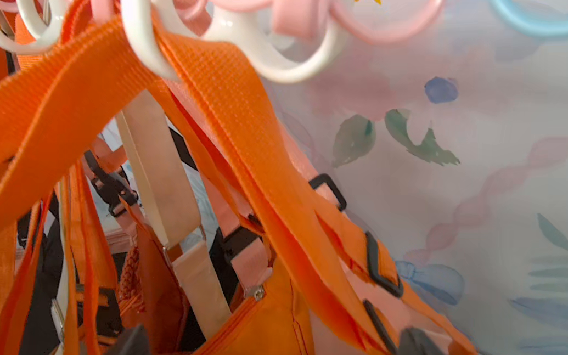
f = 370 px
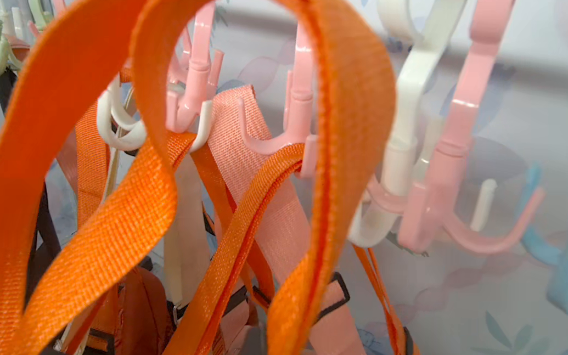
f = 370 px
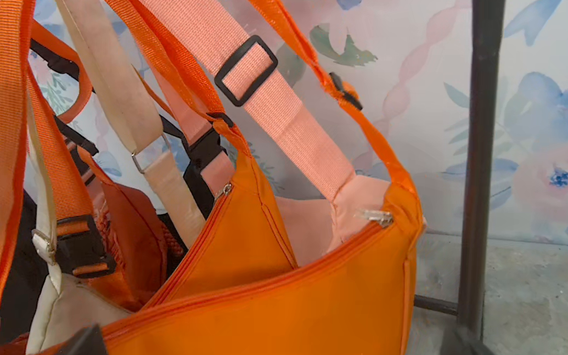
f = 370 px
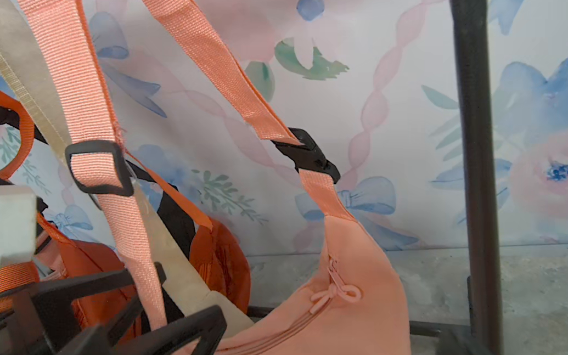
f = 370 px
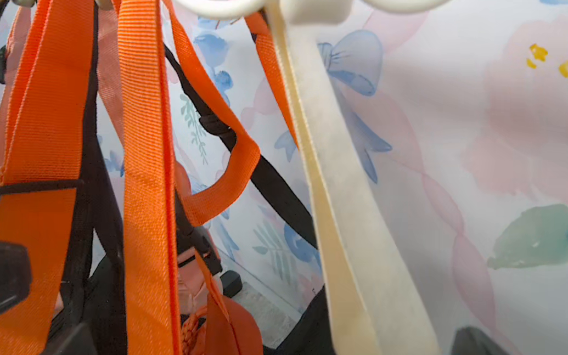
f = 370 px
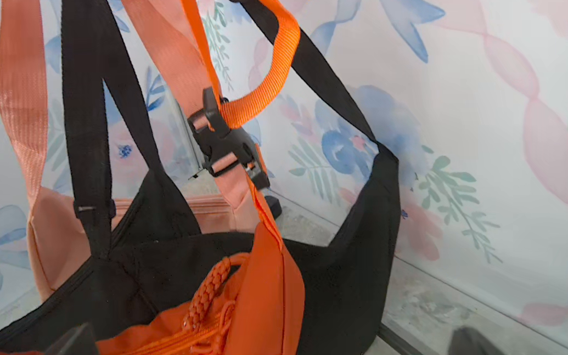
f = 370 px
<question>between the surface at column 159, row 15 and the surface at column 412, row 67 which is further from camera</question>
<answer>The surface at column 412, row 67</answer>
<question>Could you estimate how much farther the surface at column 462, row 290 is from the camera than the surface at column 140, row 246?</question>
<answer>Approx. 14.0 cm</answer>
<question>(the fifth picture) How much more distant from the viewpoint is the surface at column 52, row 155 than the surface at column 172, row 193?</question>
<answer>Approx. 3.2 cm</answer>
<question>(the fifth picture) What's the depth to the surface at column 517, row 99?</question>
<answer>Approx. 28.3 cm</answer>
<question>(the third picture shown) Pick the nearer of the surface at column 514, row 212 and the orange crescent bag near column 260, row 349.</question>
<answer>The orange crescent bag near column 260, row 349</answer>
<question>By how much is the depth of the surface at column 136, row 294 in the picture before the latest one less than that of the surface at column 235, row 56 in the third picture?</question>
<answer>5.9 cm</answer>
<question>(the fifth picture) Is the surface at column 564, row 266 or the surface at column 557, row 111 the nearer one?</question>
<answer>The surface at column 557, row 111</answer>
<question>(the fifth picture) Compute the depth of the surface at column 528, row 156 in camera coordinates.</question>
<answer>Approx. 29.5 cm</answer>
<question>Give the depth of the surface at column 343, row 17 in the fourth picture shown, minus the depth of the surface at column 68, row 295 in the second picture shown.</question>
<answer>26.7 cm</answer>
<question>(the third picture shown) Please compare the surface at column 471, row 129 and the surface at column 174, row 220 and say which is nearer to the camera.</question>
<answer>The surface at column 471, row 129</answer>
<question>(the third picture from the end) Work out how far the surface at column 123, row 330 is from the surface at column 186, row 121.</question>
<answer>Approx. 31.9 cm</answer>
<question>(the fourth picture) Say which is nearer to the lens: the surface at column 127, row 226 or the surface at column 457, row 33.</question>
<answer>The surface at column 457, row 33</answer>
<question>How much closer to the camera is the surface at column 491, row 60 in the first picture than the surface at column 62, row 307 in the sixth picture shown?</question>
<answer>5.2 cm</answer>
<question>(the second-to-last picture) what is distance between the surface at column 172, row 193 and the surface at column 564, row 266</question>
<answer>Approx. 31.8 cm</answer>
